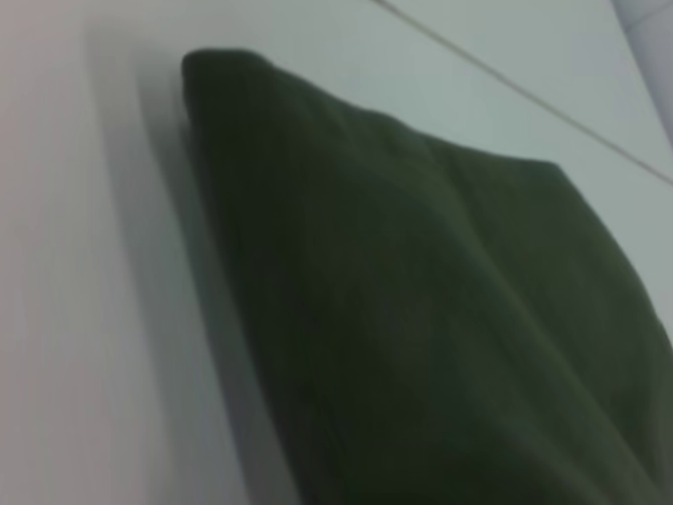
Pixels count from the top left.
Any idea how far point (226, 450) is from point (28, 56), in cm? Reply in plain English. Point (28, 56) lies at a distance from point (226, 450) of about 10.7 centimetres.
From the camera, how far is point (28, 56), in cm? Reply in plain English. Point (28, 56) is at a depth of 20.0 centimetres.
Estimate the real-world distance between point (186, 278) and point (34, 175). Measure in cm. Reply in plain English. In the real scene, point (186, 278) and point (34, 175) are separated by 4.5 centimetres, point to point.
What's the distance from my viewpoint to point (186, 278), in cm? Reply in plain English. Point (186, 278) is at a depth of 21.0 centimetres.
How far do you reckon point (256, 342) is from point (224, 454), in cm? Reply in plain English. distance from point (256, 342) to point (224, 454) is roughly 3.0 centimetres
Report the depth value at point (470, 98). Measure in cm. Reply in plain English. Seen from the camera, point (470, 98) lies at a depth of 41.6 centimetres.
Need depth of point (256, 342) from the camera. Measure in cm. Reply in plain English. The estimated depth of point (256, 342) from the camera is 21.2 centimetres.
